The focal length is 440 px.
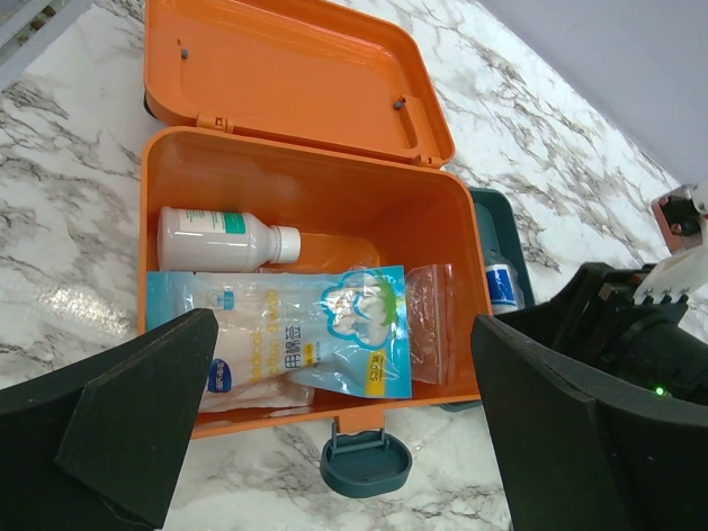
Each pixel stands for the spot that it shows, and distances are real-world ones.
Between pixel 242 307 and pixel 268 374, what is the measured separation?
0.155 feet

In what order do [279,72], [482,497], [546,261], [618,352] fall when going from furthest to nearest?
[546,261]
[482,497]
[279,72]
[618,352]

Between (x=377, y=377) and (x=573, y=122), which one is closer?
(x=377, y=377)

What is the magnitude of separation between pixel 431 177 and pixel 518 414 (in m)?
0.232

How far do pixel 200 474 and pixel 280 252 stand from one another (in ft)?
0.542

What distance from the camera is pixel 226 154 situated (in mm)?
257

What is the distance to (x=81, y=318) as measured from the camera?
29.4 centimetres

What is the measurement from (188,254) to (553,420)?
0.867 feet

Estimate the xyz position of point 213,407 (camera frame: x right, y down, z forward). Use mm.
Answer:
(-94, 95, 293)

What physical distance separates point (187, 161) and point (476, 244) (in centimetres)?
19.6

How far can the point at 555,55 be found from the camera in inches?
26.27

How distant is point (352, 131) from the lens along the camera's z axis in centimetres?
33.5

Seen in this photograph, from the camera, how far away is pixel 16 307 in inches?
11.00

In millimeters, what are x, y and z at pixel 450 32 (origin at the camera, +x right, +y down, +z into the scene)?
(127, -306, 576)

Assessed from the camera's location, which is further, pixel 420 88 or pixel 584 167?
pixel 584 167

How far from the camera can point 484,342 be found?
132 mm

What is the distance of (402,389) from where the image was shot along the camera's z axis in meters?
0.298

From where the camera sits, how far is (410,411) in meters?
0.390

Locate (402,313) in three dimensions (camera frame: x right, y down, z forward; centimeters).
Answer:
(3.4, 3.4, 31.4)

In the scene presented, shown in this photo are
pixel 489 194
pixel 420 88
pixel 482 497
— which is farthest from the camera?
pixel 489 194

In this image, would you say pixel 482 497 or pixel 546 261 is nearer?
pixel 482 497

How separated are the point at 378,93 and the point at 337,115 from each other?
0.057m

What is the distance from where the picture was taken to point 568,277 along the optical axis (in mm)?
548
